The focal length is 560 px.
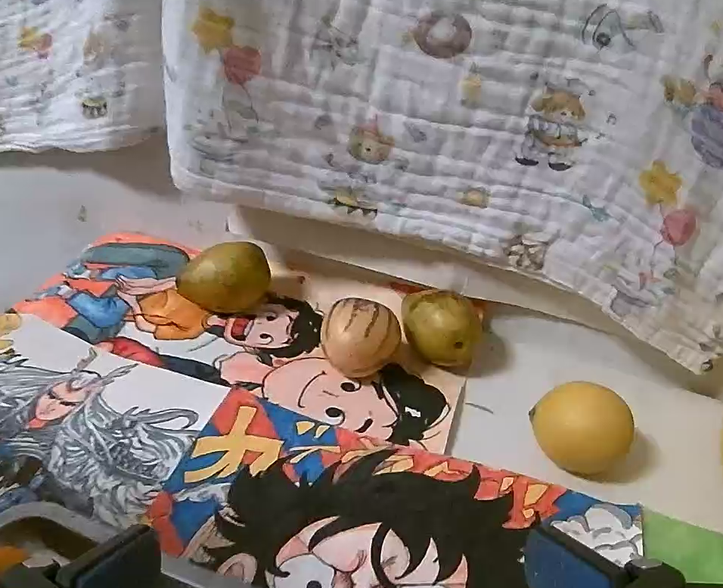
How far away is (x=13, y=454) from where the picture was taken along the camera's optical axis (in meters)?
0.29

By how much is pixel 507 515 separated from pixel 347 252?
0.23 meters

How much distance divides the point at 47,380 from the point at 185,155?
0.18 m

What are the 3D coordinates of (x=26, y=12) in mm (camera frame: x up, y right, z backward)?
(292, -316, -433)

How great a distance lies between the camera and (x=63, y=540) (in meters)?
0.24

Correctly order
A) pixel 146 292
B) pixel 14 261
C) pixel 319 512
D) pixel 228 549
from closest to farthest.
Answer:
pixel 228 549
pixel 319 512
pixel 146 292
pixel 14 261

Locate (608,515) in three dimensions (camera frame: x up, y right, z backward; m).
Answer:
(-0.123, 0.145, -0.287)

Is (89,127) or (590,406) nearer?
(590,406)

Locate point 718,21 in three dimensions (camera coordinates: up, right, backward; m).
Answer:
(0.173, 0.209, -0.260)

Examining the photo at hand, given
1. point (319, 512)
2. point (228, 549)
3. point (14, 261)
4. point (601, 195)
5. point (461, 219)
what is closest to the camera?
point (228, 549)

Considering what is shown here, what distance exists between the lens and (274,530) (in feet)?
0.89

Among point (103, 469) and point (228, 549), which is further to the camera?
point (103, 469)

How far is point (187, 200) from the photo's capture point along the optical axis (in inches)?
19.31

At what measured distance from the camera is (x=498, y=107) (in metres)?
0.35

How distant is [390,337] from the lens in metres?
0.37

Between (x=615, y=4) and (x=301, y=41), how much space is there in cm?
20.1

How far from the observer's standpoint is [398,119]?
36.8 cm

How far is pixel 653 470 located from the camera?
322 mm

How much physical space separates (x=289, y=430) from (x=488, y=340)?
18.0cm

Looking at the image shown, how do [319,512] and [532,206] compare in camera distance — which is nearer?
[319,512]

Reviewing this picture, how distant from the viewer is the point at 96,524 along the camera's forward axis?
0.24 metres

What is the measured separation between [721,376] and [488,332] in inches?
7.69

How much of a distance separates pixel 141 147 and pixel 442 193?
0.918 feet
